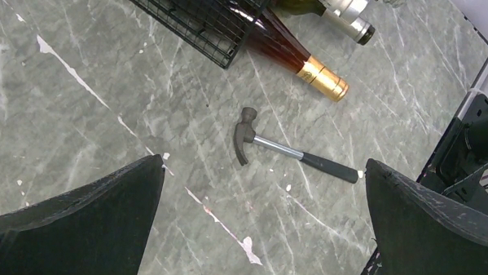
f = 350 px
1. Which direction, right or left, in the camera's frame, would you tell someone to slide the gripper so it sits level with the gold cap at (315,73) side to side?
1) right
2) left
1
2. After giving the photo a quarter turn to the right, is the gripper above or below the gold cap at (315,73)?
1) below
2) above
2
